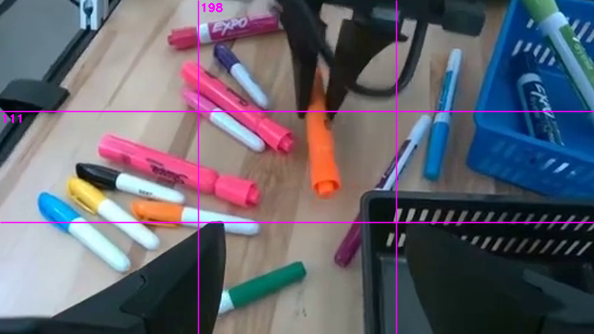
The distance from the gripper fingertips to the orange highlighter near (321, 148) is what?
6.1 in
